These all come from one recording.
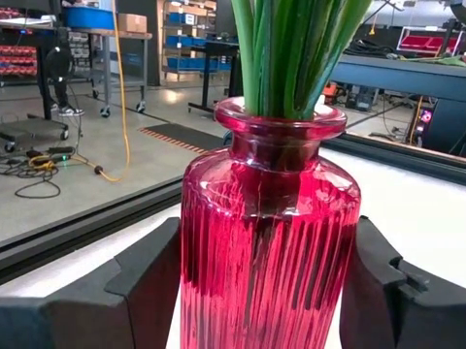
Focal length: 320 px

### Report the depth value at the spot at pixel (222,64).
15.4 ft

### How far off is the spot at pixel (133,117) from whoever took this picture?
12.2 ft

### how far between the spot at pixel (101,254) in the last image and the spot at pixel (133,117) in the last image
12.3 ft

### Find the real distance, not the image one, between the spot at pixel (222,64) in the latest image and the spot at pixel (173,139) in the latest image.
6.8 ft

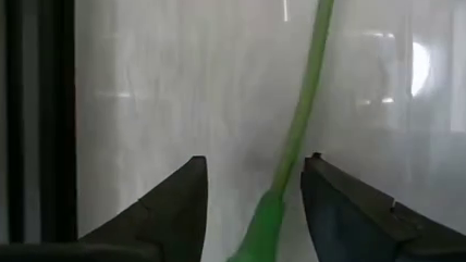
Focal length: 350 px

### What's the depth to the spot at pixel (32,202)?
0.4 ft

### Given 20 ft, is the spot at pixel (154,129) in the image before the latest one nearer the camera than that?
yes

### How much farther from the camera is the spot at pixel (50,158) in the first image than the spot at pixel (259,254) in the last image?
7.4 ft

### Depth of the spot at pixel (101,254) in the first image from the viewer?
0.7 ft

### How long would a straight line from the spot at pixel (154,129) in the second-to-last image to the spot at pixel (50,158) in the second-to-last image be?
4.0 ft

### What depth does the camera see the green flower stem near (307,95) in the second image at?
0.4 ft

